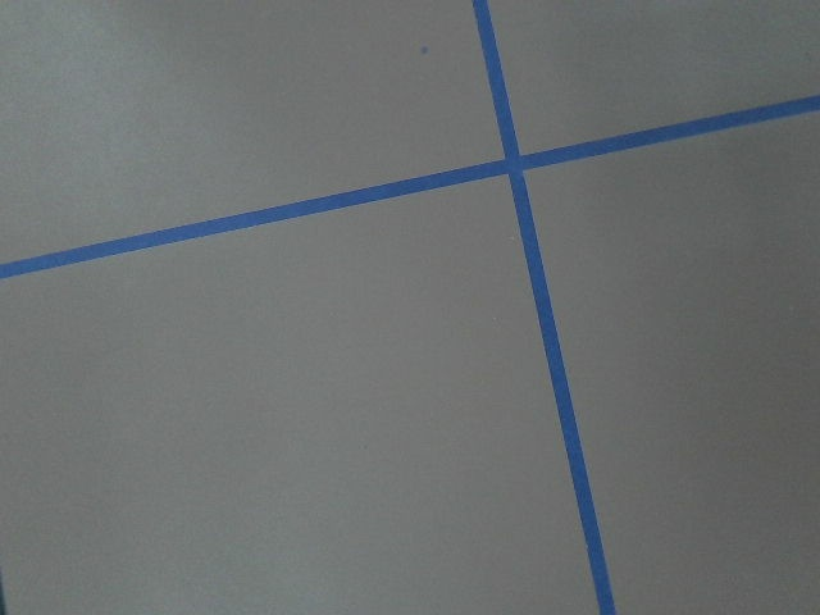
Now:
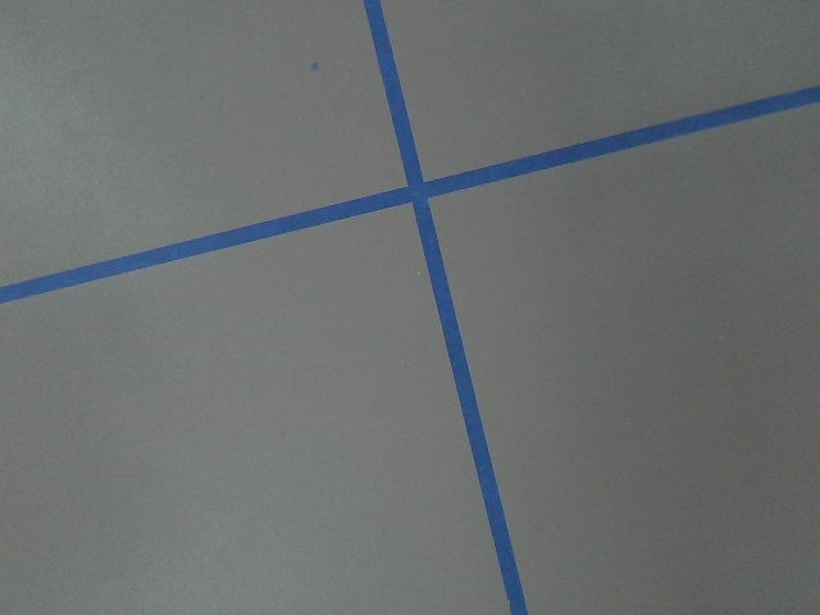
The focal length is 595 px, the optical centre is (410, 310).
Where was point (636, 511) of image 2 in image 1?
[708, 466]
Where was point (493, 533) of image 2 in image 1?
[574, 481]
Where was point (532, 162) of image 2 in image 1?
[619, 141]
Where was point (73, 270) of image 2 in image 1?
[197, 225]
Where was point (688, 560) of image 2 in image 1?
[756, 514]
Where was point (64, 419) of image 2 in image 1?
[181, 359]
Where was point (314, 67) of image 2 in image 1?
[424, 51]
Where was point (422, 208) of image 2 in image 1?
[517, 179]
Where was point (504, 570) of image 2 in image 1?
[582, 516]
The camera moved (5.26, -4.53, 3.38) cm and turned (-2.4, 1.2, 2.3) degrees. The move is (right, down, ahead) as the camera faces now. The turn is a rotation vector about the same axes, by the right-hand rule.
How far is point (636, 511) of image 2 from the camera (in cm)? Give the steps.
Match in image 1: (708, 466)
Lens distortion: small
Corrected for the turn = (708, 466) rotated by (2.4, -1.2, -2.3) degrees = (695, 427)
Shift in y = 427 − 511 = -84 px
Pixels from centre = 427 − 310 = 117 px
Depth = (focal length × move down − pixels from centre × move ahead) ÷ shift = (595 × (-4.53) − 117 × 3.38) ÷ (-84) = (-2695.35 − 395.46) ÷ (-84) = -3090.81 ÷ (-84) = 36.8 cm
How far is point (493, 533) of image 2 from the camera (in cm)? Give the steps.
Match in image 1: (574, 481)
Lens distortion: small
Corrected for the turn = (574, 481) rotated by (2.4, -1.2, -2.3) degrees = (565, 447)
Shift in y = 447 − 533 = -86 px
Pixels from centre = 447 − 310 = 137 px
Depth = (focal length × move down − pixels from centre × move ahead) ÷ shift = (595 × (-4.53) − 137 × 3.38) ÷ (-86) = (-2695.35 − 463.06) ÷ (-86) = -3158.41 ÷ (-86) = 36.7 cm
